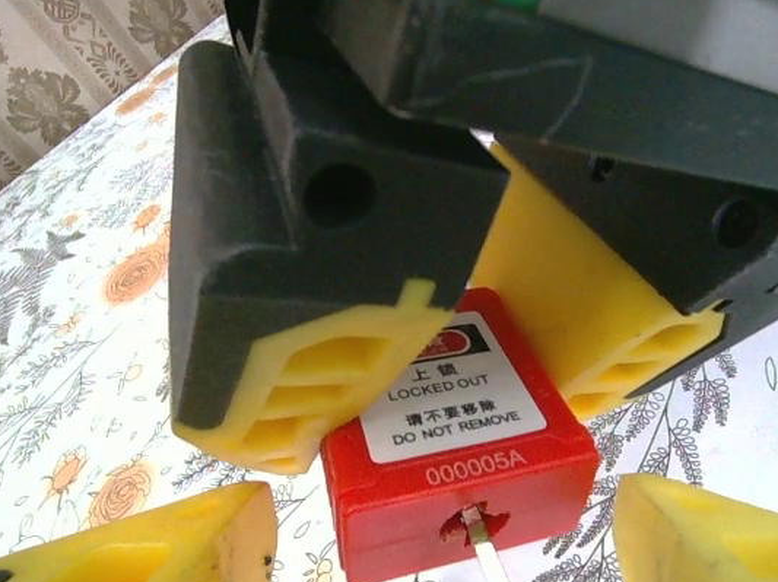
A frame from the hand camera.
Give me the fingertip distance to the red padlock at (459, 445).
1.9 centimeters.
